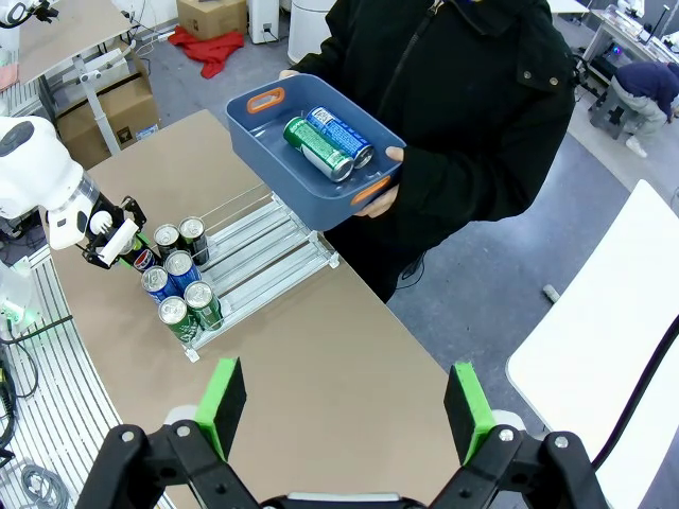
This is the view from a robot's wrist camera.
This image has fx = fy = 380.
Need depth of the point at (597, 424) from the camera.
The point at (597, 424) sits 71.7 cm from the camera.
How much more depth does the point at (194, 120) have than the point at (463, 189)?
The point at (194, 120) is farther from the camera than the point at (463, 189) by 44.5 cm.
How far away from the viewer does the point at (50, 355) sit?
The point at (50, 355) is at a depth of 78.6 cm.
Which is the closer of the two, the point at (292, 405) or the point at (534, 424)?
Of the point at (292, 405) and the point at (534, 424), the lower depth value goes to the point at (292, 405).
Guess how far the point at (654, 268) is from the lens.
The camera's distance to the point at (654, 268) comes out to 95.7 cm.
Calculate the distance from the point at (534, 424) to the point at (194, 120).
Measured point to point, the point at (534, 424) and the point at (194, 120) are 189.9 cm apart.
